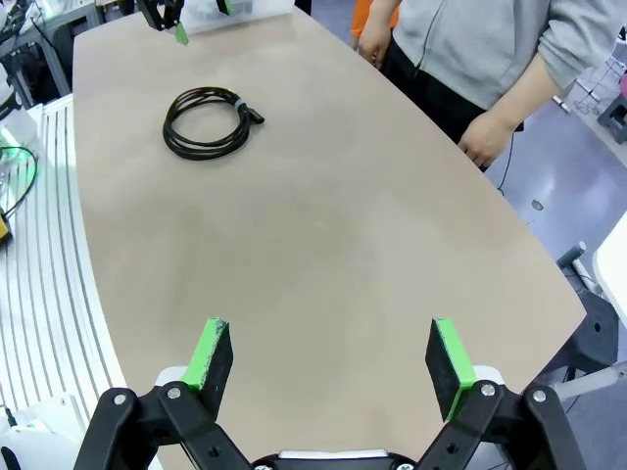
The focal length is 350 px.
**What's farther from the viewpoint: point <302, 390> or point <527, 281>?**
point <527, 281>

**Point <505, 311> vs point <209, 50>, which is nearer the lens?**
point <505, 311>

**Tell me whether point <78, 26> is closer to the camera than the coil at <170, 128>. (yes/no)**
No

